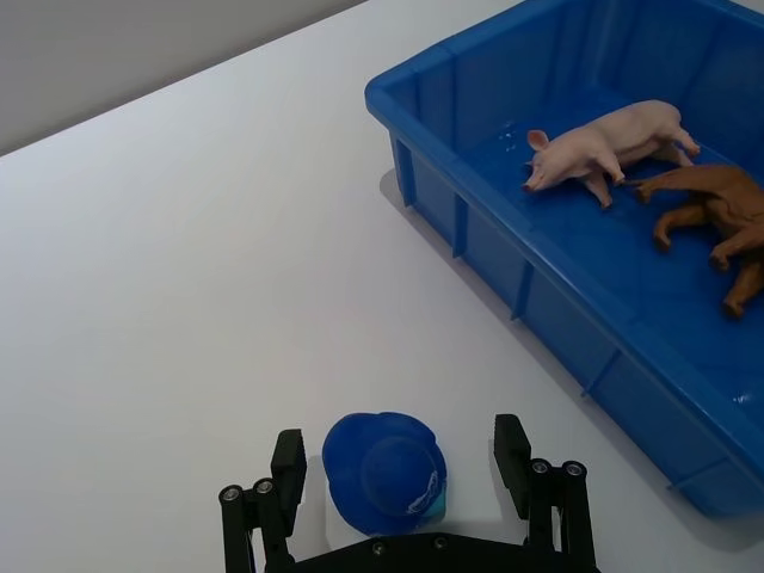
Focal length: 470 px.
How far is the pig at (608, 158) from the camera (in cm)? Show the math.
Actual size ≈ 8.4 cm
Endpoints: (528, 179), (690, 137)
Size in pixels = √((690 - 528)² + (179 - 137)²) = 167 px
Distance from the camera = focal length × actual size / size in pixels = 470 × 8.4 / 167 = 23.6 cm
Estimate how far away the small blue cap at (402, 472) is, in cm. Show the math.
Actual size ≈ 4.4 cm
Endpoints: (327, 476), (445, 471)
Size in pixels = √((445 - 327)² + (476 - 471)²) = 118 px
Distance from the camera = focal length × actual size / size in pixels = 470 × 4.4 / 118 = 17.5 cm
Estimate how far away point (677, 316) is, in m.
0.216
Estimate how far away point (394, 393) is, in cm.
21.7
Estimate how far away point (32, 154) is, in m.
0.348
